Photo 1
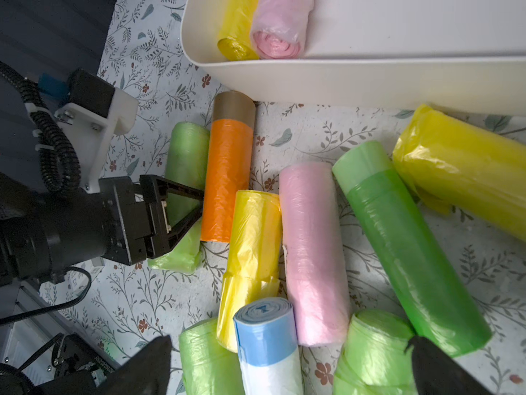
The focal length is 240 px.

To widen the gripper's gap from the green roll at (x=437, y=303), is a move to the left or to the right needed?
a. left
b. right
a
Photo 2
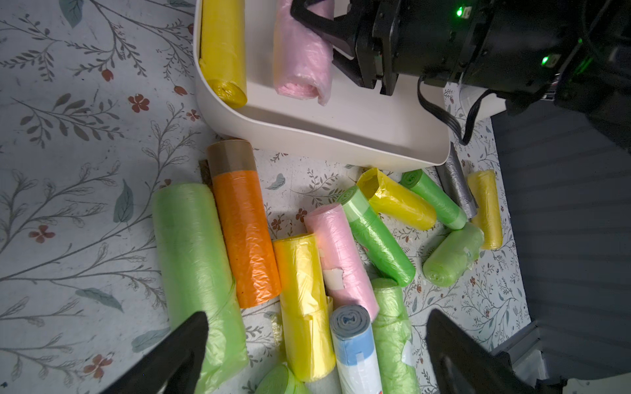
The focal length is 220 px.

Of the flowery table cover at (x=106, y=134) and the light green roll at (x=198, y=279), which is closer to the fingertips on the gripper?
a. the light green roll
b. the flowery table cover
a
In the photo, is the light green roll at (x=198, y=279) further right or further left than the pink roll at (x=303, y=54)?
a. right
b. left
b
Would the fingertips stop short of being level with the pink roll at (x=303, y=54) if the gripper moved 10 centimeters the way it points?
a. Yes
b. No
a
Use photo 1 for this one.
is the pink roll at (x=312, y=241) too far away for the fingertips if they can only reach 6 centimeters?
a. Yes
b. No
a
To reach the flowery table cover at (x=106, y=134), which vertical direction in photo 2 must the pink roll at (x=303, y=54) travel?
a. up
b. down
b
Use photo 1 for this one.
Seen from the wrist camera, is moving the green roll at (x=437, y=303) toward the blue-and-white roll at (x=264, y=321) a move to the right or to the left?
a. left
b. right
a
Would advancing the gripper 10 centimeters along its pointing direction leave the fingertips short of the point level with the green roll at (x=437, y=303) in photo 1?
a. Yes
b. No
b
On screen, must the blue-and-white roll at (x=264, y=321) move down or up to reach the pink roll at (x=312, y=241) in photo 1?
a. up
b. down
a
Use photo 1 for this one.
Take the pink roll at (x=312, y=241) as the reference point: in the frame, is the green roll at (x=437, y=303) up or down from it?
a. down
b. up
a
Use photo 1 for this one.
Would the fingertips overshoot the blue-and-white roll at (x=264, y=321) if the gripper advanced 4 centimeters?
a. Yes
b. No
b
